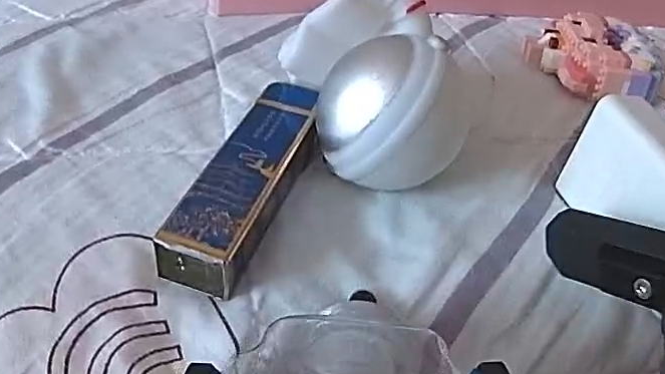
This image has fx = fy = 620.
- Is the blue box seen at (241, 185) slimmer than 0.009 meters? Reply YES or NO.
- NO
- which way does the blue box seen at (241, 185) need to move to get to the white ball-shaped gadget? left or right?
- Right
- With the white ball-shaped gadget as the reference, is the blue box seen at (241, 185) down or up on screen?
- Down
